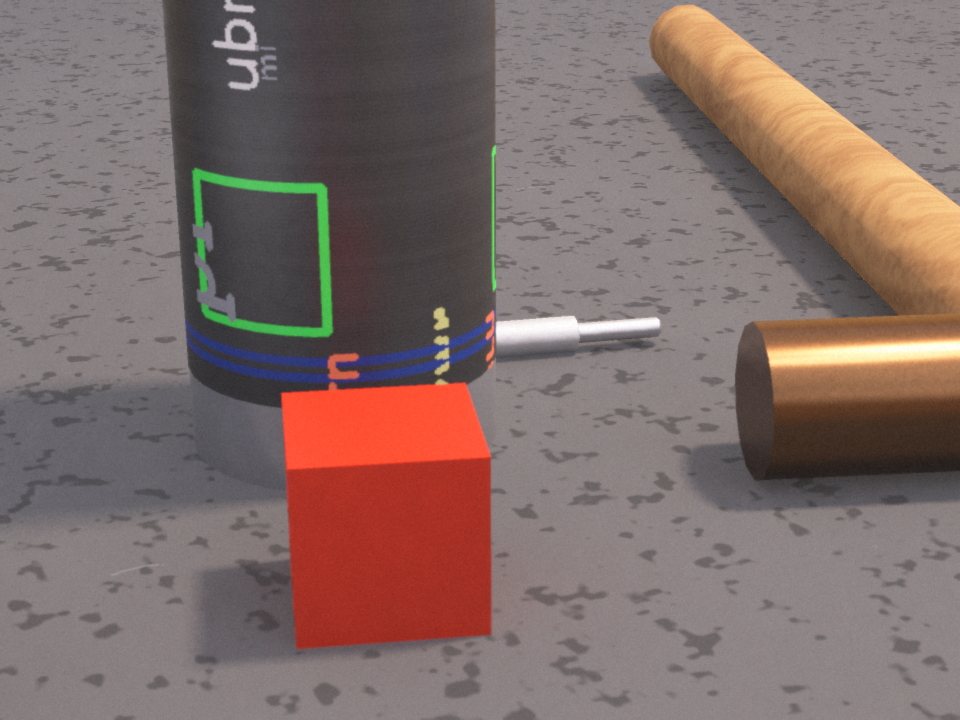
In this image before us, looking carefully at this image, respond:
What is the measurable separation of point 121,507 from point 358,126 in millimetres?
74

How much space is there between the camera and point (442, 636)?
24.4 cm

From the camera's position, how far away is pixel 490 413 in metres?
0.305

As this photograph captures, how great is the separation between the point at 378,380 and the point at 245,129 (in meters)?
0.046

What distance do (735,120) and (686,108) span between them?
83mm

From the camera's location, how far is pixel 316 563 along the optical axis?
23.7 cm

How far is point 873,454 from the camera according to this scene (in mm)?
282

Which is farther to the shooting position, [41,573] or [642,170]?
[642,170]

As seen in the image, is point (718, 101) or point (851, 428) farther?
point (718, 101)

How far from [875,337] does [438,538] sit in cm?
8.8

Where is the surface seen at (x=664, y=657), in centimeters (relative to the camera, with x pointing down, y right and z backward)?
(4.1, 2.5, -23.9)

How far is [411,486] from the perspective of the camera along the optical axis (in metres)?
0.235

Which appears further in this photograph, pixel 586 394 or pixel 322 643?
pixel 586 394

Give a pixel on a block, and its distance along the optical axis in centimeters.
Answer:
[387,515], 23.6 centimeters

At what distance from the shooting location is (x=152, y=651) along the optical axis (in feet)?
0.791

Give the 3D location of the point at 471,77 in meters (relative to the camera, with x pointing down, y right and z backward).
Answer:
(-0.045, -0.001, -0.277)

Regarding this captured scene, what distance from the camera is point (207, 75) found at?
0.270 metres

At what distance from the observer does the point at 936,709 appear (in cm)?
22.6
